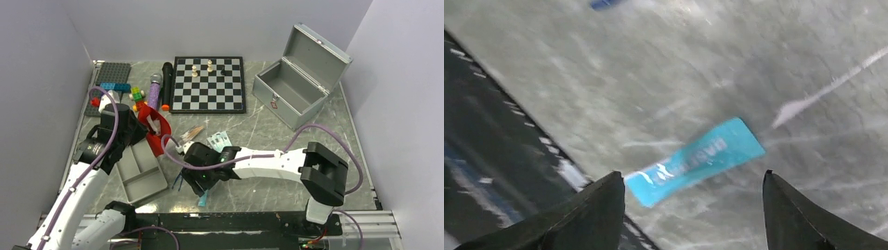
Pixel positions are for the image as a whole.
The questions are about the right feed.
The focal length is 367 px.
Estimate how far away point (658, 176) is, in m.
0.201
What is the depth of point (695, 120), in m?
0.185
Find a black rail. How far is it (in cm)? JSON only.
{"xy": [485, 147], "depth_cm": 21.5}
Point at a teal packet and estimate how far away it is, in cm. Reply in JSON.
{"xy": [694, 162], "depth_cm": 19.4}
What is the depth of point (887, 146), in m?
0.172
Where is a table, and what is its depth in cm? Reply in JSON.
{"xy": [847, 26], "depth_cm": 15.4}
